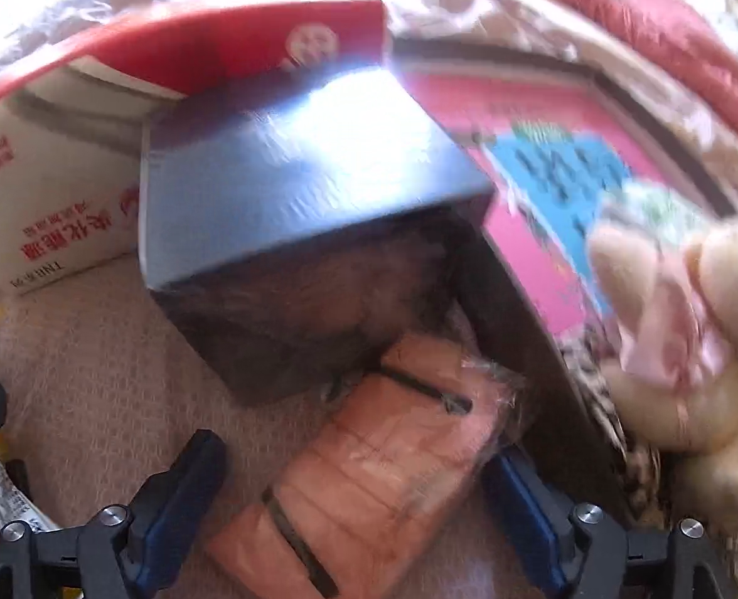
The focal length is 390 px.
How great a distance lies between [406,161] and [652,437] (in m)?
0.088

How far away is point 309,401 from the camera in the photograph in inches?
4.42

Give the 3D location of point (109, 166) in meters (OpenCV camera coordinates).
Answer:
(-0.079, -0.043, 0.096)

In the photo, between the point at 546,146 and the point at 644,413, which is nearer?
the point at 644,413

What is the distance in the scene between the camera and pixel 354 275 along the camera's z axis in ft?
0.259

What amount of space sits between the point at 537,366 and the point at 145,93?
135 millimetres

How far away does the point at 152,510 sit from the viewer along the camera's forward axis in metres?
0.066

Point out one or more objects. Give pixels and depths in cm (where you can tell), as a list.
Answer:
- pink wrapped packet [374,485]: 8.5 cm
- beige plush bear [719,341]
- dark-framed tray [549,323]
- pink book [537,153]: 18.3 cm
- black box [299,203]: 6.9 cm

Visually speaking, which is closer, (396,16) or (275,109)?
(275,109)

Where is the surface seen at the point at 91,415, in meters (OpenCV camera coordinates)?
(-0.087, 0.035, 0.096)

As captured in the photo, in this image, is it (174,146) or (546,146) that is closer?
(174,146)

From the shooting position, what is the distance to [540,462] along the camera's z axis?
0.339 feet

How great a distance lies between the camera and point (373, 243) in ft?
0.240

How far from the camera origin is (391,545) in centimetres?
7.8

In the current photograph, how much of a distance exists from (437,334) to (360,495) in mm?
51

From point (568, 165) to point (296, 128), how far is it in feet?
0.544

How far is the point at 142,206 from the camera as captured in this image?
2.76 inches

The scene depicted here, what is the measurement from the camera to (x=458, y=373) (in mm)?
102
